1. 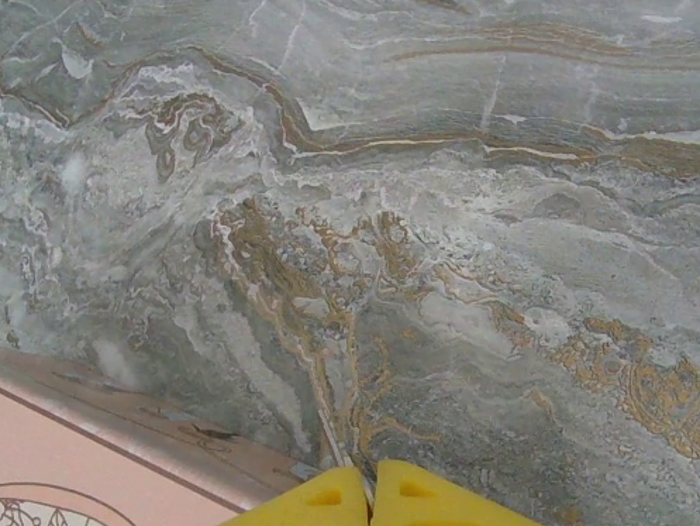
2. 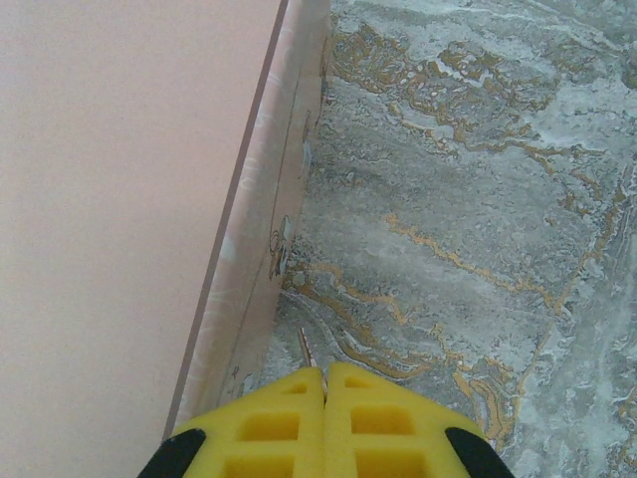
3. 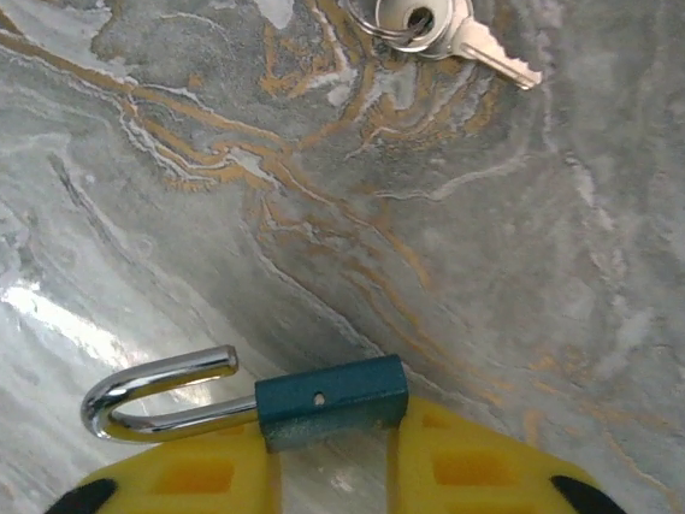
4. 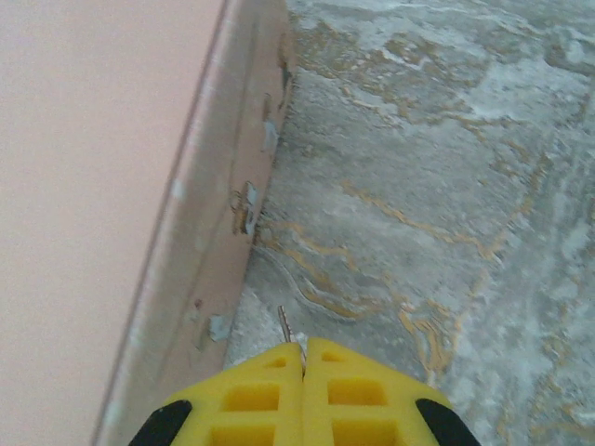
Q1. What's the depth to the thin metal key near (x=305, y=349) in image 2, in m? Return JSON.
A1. {"value_m": 0.151}

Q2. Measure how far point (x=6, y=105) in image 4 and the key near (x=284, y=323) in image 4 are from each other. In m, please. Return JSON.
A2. {"value_m": 0.124}

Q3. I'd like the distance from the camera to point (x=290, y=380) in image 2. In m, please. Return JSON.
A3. {"value_m": 0.083}

